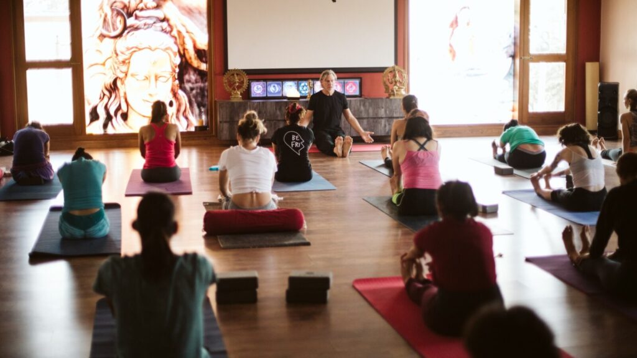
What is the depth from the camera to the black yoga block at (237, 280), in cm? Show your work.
Edges: (216, 282), (258, 280)
True size parallel to the image plane ≈ 21.7 cm
Size in pixels = √((258 - 216)² + (282 - 280)²) = 42 px
Focal length ≈ 770 px
Distance from the camera = focal length × true size / size in pixels = 770 × 21.7 / 42 = 397.8 cm
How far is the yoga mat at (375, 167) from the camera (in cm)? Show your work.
Edges: (359, 160), (391, 175)
True size parallel to the image plane ≈ 38.9 cm
Size in pixels = √((391 - 359)² + (175 - 160)²) = 35 px
Distance from the camera = focal length × true size / size in pixels = 770 × 38.9 / 35 = 855.8 cm
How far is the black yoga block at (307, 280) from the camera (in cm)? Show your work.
Edges: (287, 279), (332, 280)
True size parallel to the image plane ≈ 22.7 cm
Size in pixels = √((332 - 287)² + (280 - 279)²) = 45 px
Distance from the camera = focal length × true size / size in pixels = 770 × 22.7 / 45 = 388.4 cm
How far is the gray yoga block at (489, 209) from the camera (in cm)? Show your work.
Edges: (478, 208), (498, 209)
True size parallel to the image plane ≈ 16.3 cm
Size in pixels = √((498 - 478)² + (209 - 208)²) = 20 px
Distance from the camera = focal length × true size / size in pixels = 770 × 16.3 / 20 = 627.5 cm
